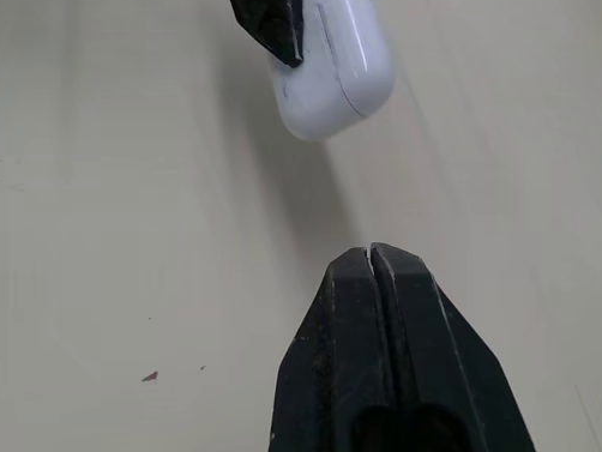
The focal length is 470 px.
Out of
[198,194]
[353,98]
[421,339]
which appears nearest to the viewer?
[421,339]

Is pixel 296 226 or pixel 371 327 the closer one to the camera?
pixel 371 327

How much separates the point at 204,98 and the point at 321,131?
5.61 inches

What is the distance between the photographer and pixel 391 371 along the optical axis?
0.07 m

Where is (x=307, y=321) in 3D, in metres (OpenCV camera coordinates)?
(0.001, 0.015, 0.072)

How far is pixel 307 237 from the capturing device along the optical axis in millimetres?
252

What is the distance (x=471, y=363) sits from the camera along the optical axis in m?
0.06

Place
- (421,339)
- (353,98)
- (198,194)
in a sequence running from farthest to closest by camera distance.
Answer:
(198,194) → (353,98) → (421,339)

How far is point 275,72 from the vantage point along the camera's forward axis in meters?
0.17

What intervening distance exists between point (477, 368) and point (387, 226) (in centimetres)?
20.4

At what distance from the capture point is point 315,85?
150 millimetres

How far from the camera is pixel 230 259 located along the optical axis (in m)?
0.23

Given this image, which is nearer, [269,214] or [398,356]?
[398,356]

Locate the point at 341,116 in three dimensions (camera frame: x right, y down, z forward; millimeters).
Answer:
(13, -35, 149)

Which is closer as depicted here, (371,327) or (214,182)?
(371,327)

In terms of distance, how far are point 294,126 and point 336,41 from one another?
0.03 meters

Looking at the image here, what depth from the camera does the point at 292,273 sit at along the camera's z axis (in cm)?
24.0

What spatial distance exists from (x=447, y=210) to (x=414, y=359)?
0.23 meters

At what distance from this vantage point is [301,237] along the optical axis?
25.1 cm

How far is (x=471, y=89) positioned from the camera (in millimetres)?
347

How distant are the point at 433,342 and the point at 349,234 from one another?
0.638 feet

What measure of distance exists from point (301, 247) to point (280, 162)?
54 mm

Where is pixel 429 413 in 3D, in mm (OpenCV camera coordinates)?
(16, 23, 58)
